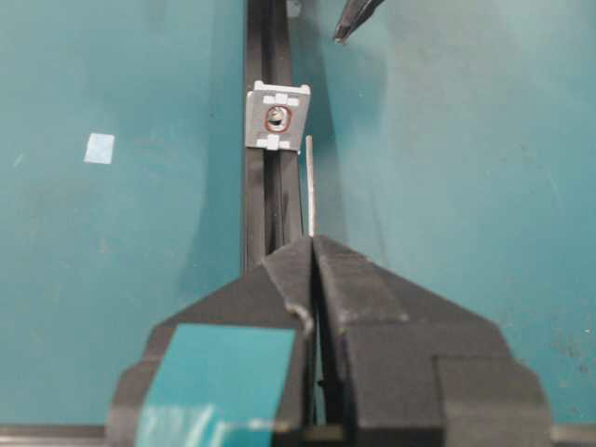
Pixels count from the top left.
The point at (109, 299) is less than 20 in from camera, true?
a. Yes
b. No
a

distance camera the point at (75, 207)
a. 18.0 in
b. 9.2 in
b

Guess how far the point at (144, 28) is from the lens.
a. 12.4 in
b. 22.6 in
a

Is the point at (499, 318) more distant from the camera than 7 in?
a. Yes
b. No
a

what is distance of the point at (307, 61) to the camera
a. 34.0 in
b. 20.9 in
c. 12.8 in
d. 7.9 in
c

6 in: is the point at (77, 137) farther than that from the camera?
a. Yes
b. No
a

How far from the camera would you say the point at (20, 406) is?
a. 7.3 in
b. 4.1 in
a

